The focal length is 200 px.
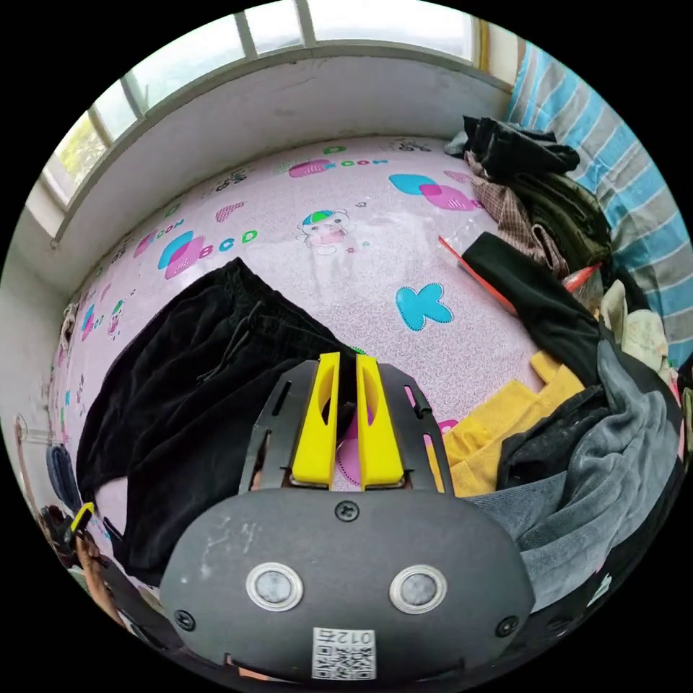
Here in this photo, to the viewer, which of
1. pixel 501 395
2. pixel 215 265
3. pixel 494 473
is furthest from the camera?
pixel 215 265

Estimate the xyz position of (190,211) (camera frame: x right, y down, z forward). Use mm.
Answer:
(-816, -744, 712)

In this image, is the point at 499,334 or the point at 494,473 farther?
the point at 499,334

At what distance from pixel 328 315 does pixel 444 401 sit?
0.313 meters

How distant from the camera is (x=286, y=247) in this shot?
53.5cm

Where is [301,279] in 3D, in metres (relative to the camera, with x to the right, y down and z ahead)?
(-0.115, -0.190, 0.493)

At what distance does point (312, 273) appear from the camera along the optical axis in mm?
496

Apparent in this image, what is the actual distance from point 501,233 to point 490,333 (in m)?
0.409

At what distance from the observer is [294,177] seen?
682 mm

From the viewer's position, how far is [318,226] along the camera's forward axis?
1.814 ft

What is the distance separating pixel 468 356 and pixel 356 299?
28.8 cm

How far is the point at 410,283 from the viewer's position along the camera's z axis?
0.468m

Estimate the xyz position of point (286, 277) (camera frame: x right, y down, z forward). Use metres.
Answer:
(-0.155, -0.199, 0.499)

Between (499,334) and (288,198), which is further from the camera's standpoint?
(288,198)

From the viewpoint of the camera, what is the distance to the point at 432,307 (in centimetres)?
44.6

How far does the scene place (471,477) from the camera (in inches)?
10.34

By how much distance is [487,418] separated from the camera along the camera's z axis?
338 mm

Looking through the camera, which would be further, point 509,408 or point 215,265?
point 215,265

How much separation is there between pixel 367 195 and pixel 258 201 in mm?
437

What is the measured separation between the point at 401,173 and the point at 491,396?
2.992 ft

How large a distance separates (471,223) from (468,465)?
72.7 centimetres

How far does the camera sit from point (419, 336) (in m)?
0.425

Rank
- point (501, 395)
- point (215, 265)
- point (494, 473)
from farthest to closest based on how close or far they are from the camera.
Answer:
point (215, 265) > point (501, 395) > point (494, 473)
